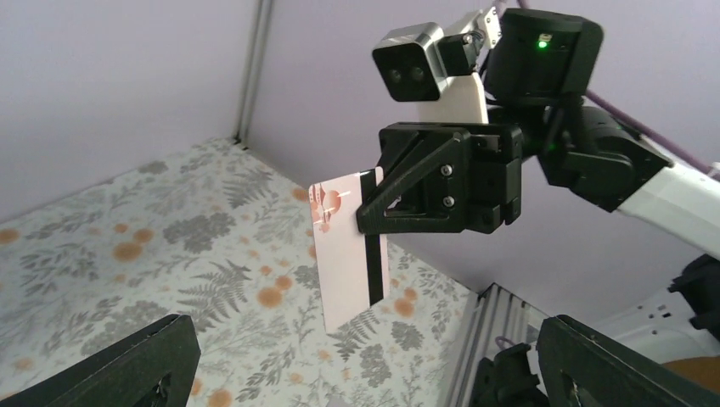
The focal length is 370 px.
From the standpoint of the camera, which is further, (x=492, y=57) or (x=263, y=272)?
(x=263, y=272)

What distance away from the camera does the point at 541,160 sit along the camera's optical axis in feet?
1.004

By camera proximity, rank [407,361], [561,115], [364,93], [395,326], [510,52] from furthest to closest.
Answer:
[364,93] → [395,326] → [407,361] → [561,115] → [510,52]

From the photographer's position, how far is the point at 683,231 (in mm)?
300

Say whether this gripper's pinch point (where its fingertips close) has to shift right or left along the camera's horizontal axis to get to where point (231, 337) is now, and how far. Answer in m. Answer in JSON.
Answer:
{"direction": "left", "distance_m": 0.195}

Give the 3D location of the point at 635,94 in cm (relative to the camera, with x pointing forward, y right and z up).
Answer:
(55.7, 42.0, 16.5)

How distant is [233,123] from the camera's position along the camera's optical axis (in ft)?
3.049

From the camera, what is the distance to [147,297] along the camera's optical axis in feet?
1.782

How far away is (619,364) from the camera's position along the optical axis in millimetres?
66

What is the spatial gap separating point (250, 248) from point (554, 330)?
644mm

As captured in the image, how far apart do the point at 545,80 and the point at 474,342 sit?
56.3cm

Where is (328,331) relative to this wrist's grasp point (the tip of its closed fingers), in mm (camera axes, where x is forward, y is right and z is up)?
(108, -20, -37)

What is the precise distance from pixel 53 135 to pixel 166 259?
0.811 ft

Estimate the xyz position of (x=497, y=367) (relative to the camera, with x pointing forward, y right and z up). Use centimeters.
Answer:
(53.3, 19.9, -24.2)

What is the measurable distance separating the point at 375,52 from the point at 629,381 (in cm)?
21.4

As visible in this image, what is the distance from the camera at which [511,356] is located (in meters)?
0.528

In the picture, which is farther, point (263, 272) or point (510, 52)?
point (263, 272)

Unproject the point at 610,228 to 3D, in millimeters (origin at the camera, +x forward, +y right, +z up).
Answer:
(670, 457, -48)

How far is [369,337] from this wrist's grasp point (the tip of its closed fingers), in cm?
56.2

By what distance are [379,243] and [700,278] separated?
38.2 centimetres

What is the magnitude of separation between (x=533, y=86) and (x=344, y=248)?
18.3 centimetres

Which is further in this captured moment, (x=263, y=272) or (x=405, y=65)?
(x=263, y=272)

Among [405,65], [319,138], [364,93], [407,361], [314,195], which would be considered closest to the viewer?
[314,195]

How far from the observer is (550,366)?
8.9 cm

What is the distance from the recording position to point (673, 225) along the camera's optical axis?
0.979ft

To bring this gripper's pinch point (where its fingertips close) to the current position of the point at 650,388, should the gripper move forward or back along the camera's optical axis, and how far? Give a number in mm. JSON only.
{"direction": "back", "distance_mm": 36}

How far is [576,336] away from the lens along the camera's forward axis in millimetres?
78
